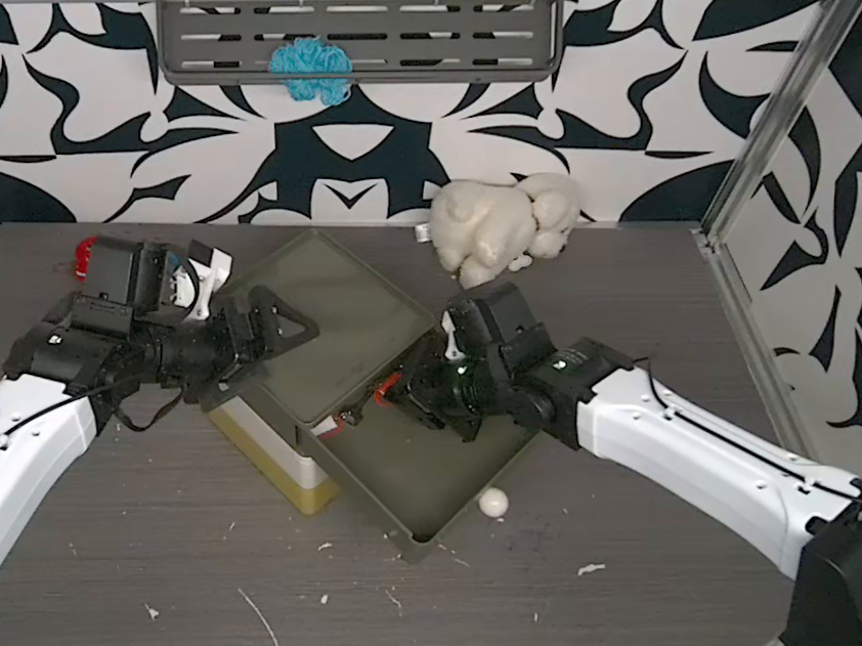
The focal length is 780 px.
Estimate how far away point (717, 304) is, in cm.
114.5
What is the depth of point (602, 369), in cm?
61.5
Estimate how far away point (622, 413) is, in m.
0.570
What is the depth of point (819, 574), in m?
0.440
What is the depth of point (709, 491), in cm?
52.2
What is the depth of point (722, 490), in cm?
50.7
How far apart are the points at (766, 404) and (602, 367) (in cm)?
57.5
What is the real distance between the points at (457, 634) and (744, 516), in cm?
42.7
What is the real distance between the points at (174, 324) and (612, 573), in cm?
58.5
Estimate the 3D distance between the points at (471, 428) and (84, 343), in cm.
39.7
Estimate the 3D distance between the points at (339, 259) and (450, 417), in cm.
25.2
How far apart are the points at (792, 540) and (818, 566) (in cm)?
2.7
